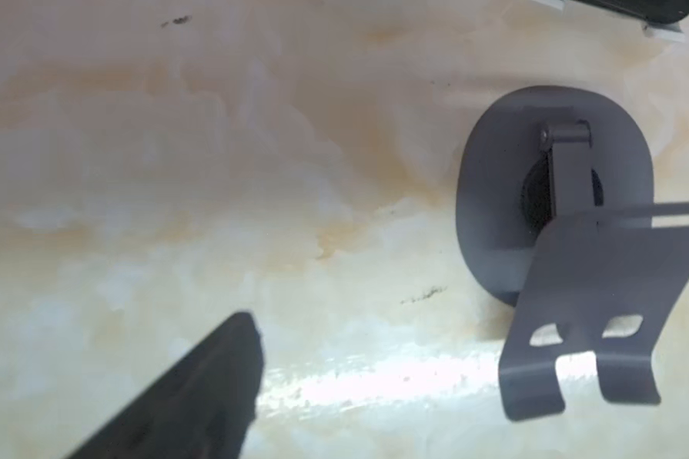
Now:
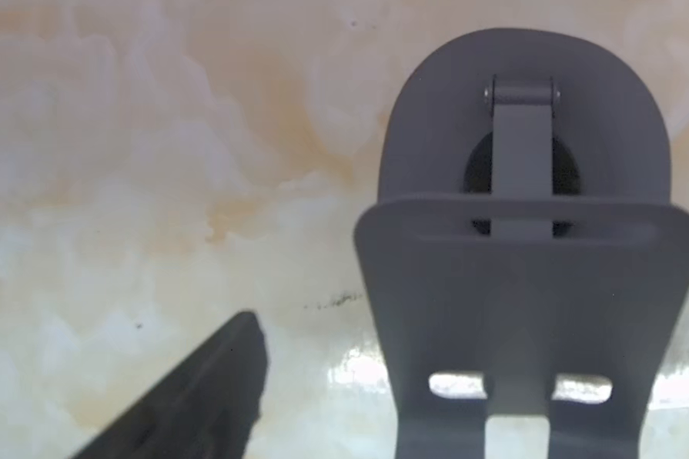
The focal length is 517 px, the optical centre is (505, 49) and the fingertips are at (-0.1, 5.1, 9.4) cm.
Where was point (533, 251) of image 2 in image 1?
[629, 235]
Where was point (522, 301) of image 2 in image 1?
[613, 268]
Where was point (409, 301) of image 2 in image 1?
[551, 275]
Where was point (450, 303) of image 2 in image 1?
[572, 275]
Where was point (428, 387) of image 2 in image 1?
[530, 338]
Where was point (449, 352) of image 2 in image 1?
[559, 308]
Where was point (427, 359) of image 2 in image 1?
[543, 315]
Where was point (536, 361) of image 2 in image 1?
[604, 310]
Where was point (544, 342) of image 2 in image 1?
[616, 295]
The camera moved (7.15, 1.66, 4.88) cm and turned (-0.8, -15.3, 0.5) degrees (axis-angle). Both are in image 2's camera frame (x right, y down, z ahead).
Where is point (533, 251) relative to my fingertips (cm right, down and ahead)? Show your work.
In image 1: (629, 235)
Lens distortion: small
With the camera's turn undone = (629, 235) rotated by (0.8, 15.3, -0.5) degrees = (790, 245)
Disparity in x = 790 - 533 = 257 px
Pixels from centre = 790 - 505 = 285 px
Depth = (focal length * move right - pixels from centre * move ahead) / disparity = (517 * 7.15 - 285 * 4.88) / 257 = (3696.55 - 1390.8) / 257 = 2305.75 / 257 = 9.0 cm
Right of the camera ~ 0.5 cm
Down from the camera ~ 3.3 cm
From the fingertips = (right, down, depth) - fingertips = (0.5, 3.3, 9.0) - (-0.1, 5.1, 9.4) = (0.6, -1.8, -0.4) cm
Between the fingers? maybe
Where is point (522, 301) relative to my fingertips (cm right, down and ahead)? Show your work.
In image 1: (613, 268)
Lens distortion: small
With the camera's turn undone = (613, 268) rotated by (0.8, 15.3, -0.5) degrees = (770, 279)
Disparity in x = 770 - 522 = 248 px
Pixels from centre = 770 - 505 = 265 px
Depth = (focal length * move right - pixels from centre * move ahead) / disparity = (517 * 7.15 - 265 * 4.88) / 248 = (3696.55 - 1293.2) / 248 = 2403.35 / 248 = 9.7 cm
Right of the camera ~ 0.3 cm
Down from the camera ~ 4.4 cm
From the fingertips = (right, down, depth) - fingertips = (0.3, 4.4, 9.7) - (-0.1, 5.1, 9.4) = (0.4, -0.7, 0.3) cm
Between the fingers? maybe
